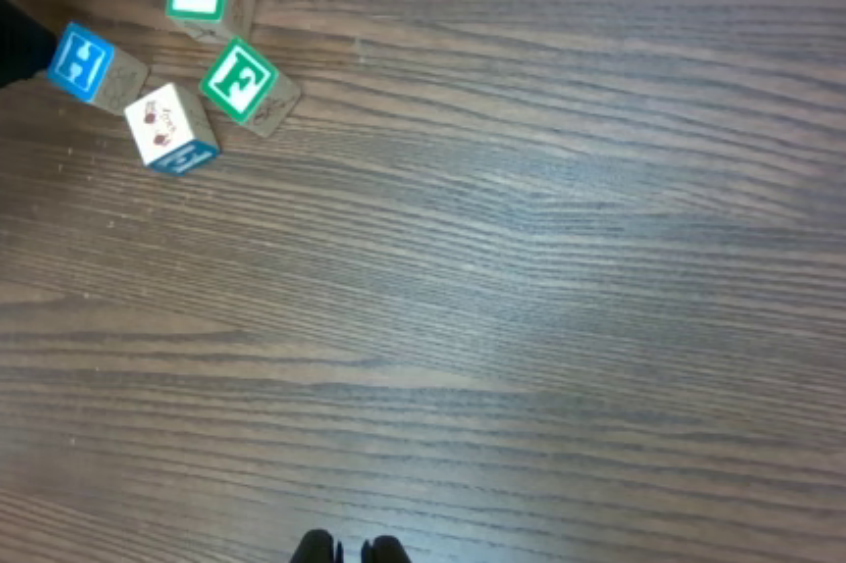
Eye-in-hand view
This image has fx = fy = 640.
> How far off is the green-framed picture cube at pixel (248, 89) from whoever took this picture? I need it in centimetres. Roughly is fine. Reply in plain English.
The distance between the lens and the green-framed picture cube at pixel (248, 89) is 29cm.
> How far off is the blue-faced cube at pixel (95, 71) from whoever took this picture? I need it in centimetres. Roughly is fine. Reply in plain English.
The distance between the lens and the blue-faced cube at pixel (95, 71) is 30cm.
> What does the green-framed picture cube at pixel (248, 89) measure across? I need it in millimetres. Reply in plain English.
The breadth of the green-framed picture cube at pixel (248, 89) is about 29mm.
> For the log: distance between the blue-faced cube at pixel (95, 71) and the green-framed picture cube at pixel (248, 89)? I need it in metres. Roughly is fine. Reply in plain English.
The estimated distance from the green-framed picture cube at pixel (248, 89) to the blue-faced cube at pixel (95, 71) is 0.08m.
